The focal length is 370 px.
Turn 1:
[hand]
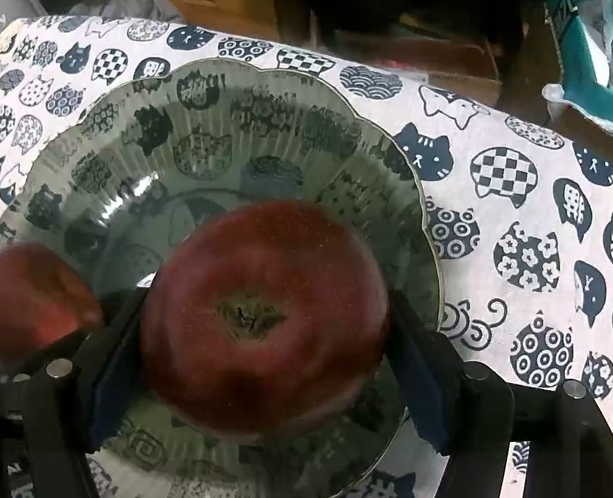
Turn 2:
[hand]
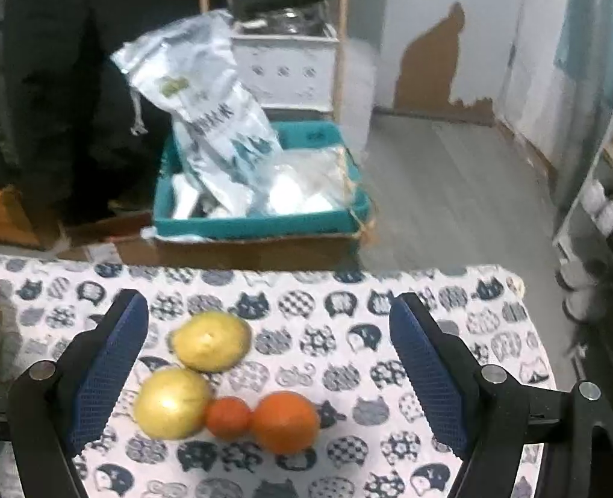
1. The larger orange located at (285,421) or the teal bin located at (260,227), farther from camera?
The teal bin.
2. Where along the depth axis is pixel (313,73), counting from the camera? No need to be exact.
Approximately 71 cm.
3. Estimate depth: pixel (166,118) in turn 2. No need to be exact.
Approximately 64 cm.
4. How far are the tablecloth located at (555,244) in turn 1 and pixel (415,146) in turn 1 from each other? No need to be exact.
Approximately 10 cm.
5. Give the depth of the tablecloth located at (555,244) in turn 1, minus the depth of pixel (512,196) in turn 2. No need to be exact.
-112 cm.
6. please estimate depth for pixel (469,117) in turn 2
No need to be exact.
Approximately 167 cm.
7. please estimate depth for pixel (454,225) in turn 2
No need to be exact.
Approximately 115 cm.
